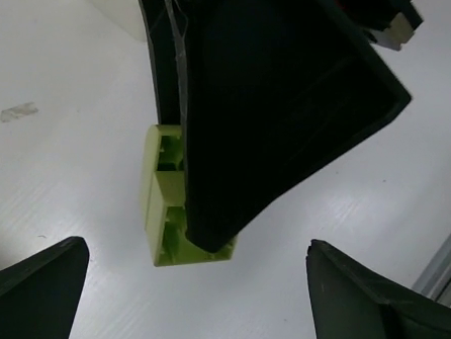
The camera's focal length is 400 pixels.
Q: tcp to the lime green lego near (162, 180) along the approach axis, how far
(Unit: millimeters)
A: That'd be 16 millimeters.
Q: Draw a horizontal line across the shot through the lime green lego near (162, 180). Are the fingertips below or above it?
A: In the shot, the fingertips are below the lime green lego near (162, 180).
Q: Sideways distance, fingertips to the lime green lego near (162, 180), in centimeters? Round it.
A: 1 centimeter left.
